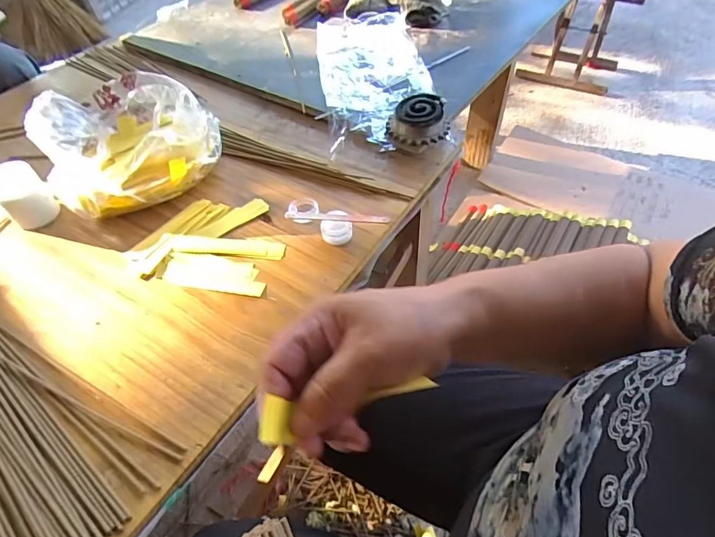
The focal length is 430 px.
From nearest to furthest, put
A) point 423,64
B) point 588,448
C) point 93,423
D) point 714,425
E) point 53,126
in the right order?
point 714,425 → point 588,448 → point 93,423 → point 53,126 → point 423,64

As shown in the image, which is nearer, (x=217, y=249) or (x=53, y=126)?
(x=217, y=249)

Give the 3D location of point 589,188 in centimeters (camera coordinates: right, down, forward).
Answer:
(61.3, -21.1, 112.7)

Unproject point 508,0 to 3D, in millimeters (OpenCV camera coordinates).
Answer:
(312, -552, 881)

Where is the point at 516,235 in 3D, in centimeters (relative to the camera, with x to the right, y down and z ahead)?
(34.7, -7.2, 93.8)

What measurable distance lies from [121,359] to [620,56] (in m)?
1.828

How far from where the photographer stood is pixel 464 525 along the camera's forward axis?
337 mm

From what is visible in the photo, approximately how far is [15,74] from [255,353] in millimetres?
842

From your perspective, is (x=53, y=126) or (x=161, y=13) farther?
(x=161, y=13)

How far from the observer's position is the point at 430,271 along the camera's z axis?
3.209 ft

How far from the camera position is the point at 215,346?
17.07 inches

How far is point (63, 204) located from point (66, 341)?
0.229 m

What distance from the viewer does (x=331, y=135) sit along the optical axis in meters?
0.637

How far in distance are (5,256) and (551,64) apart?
1.586 m

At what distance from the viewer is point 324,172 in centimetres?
58.6

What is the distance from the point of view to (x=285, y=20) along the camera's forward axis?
865 millimetres

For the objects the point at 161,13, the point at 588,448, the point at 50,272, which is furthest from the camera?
the point at 161,13

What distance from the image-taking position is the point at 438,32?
2.631ft

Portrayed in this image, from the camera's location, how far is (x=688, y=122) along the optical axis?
1327 mm

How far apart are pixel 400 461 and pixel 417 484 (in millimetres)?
42

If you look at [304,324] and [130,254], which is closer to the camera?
[304,324]

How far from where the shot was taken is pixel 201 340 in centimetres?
43.9

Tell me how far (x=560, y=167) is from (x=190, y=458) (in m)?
1.151
